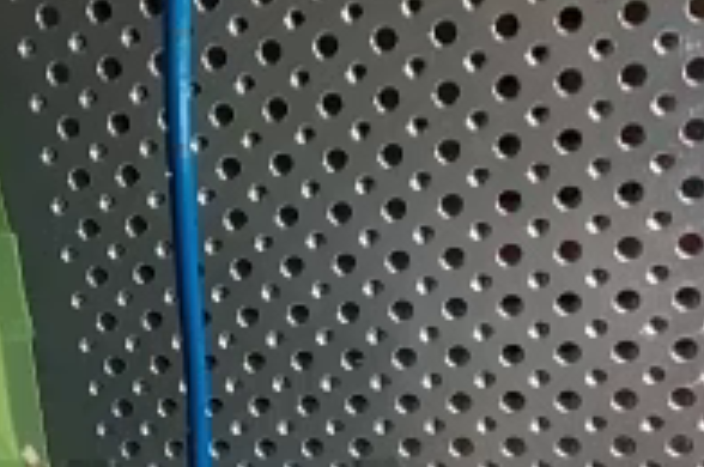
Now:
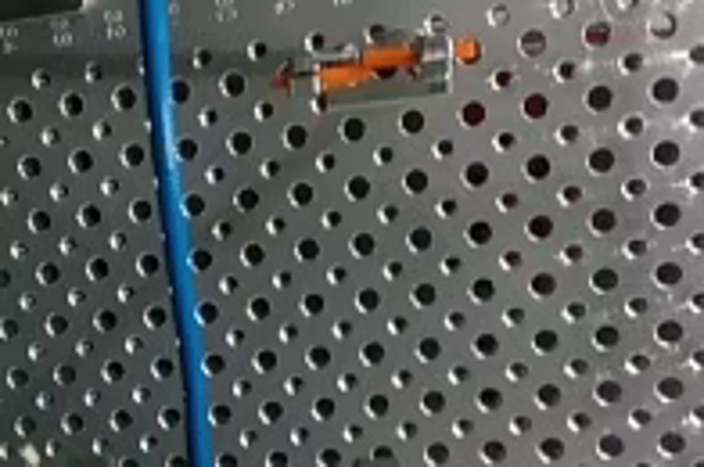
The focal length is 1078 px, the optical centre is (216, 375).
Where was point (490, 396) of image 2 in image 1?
[568, 89]
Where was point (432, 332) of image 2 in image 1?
[511, 14]
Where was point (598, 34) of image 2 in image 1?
out of view
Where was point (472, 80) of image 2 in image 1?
out of view
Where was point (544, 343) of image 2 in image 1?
[632, 25]
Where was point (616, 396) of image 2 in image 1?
out of view
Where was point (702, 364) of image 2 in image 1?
out of view
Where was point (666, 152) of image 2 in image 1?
out of view
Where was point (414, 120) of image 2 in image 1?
out of view
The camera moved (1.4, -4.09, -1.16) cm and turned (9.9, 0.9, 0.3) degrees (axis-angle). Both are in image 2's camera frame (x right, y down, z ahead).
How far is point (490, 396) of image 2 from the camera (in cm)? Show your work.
Same point in image 1: (568, 89)
Lens distortion: small
Corrected for the turn = (568, 89) rotated by (-9.9, -0.9, -0.3) degrees = (538, 281)
Disparity in y = 281 − 396 = -115 px
Pixels from centre = 281 − 375 = -94 px
Depth = (focal length × move down − pixels from centre × move ahead) ÷ disparity = (1078 × (-4.09) − (-94) × (-1.16)) ÷ (-115) = (-4409.02 − 109.04) ÷ (-115) = -4518.06 ÷ (-115) = 39.3 cm
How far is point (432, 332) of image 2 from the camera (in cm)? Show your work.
Same point in image 1: (511, 14)
Lens distortion: small
Corrected for the turn = (511, 14) rotated by (-9.9, -0.9, -0.3) degrees = (480, 211)
Disparity in y = 211 − 332 = -121 px
Pixels from centre = 211 − 375 = -164 px
Depth = (focal length × move down − pixels from centre × move ahead) ÷ disparity = (1078 × (-4.09) − (-164) × (-1.16)) ÷ (-121) = (-4409.02 − 190.24) ÷ (-121) = -4599.26 ÷ (-121) = 38.0 cm
